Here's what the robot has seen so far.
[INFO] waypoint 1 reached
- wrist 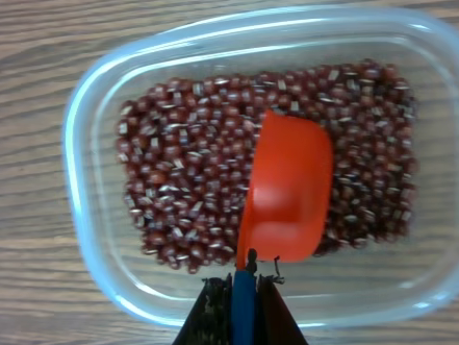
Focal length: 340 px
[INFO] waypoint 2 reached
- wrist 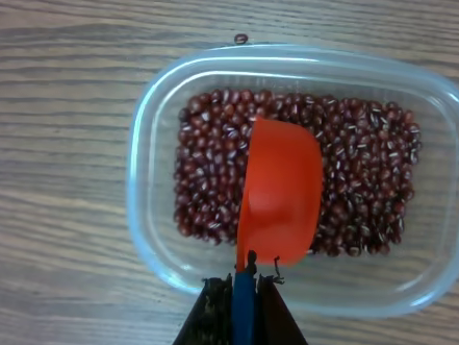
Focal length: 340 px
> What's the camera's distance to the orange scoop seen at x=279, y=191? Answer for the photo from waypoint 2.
11.9 centimeters
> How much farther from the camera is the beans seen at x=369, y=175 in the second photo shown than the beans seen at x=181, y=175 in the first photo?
2.7 centimeters
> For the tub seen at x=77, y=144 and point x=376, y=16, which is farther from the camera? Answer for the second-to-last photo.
point x=376, y=16
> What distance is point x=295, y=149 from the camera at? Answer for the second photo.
12.5 centimeters
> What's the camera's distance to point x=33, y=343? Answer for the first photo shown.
24.0 centimeters
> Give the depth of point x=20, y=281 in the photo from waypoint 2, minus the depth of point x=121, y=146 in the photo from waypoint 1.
10.1 centimeters
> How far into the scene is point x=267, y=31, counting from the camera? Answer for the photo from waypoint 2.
21.3 centimeters
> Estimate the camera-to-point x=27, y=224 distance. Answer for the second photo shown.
24.9 centimeters
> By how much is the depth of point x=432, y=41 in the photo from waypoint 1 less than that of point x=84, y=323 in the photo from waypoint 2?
8.0 centimeters
